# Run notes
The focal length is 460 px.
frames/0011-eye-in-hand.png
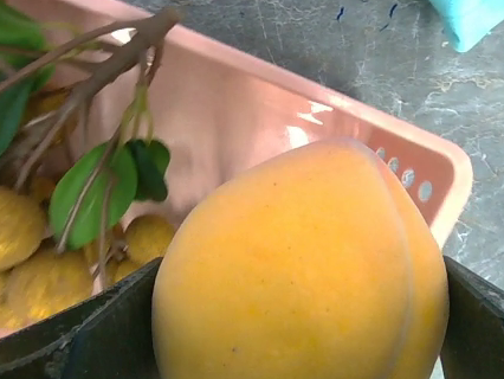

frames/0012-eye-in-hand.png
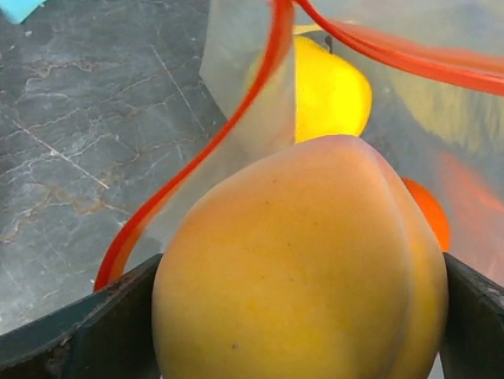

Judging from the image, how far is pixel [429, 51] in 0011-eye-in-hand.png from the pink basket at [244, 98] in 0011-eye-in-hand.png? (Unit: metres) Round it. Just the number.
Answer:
0.10
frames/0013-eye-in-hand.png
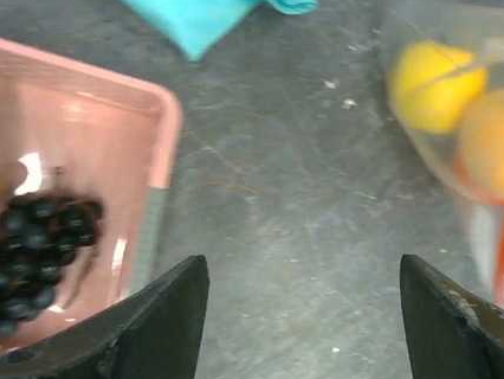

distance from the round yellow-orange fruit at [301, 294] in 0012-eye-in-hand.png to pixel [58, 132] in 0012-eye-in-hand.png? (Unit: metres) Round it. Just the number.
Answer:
0.23
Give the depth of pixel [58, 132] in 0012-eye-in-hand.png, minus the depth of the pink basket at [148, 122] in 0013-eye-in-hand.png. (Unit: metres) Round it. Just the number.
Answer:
-0.10
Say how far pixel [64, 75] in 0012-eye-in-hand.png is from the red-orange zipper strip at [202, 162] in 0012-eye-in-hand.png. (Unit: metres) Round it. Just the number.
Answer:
0.09
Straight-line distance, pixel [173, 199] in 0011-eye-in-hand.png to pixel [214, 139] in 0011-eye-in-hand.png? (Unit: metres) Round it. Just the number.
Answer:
0.04
